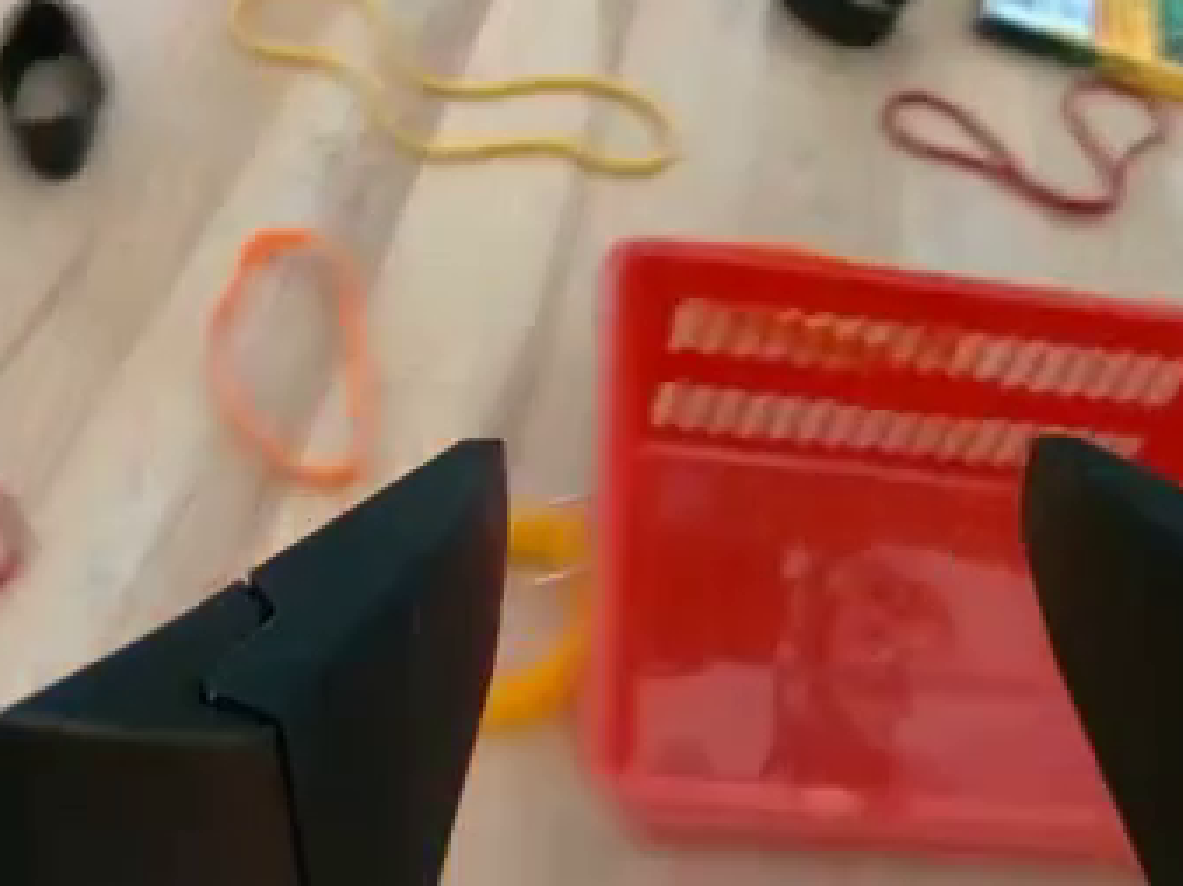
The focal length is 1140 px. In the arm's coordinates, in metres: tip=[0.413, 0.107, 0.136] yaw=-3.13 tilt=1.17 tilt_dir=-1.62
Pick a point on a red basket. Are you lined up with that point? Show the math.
Red basket: pixel (824, 688)
Going straight down, the gripper lands at: (647, 820)
Offset right in the image ≈ 0.044 m
Offset up in the image ≈ 0.047 m
Image right, in the arm's axes = (cos(yaw), sin(yaw)) = (cos(-3.13), sin(-3.13)) = (-1.000, -0.012)
Image up, in the arm's axes = (-sin(yaw), cos(yaw)) = (0.012, -1.000)
Move = offset right × image right + offset up × image up = 0.044 × (-1.000, -0.012) + 0.047 × (0.012, -1.000) = (-0.043, -0.048) m
New position = tip + move = (0.413, 0.107) + (-0.043, -0.048) = (0.370, 0.059) m
Length of the move = √((-0.043)² + (-0.048)²) = 0.064 m
Lined up (within 0.02 m)? 0.064 ≥ 0.02, so no
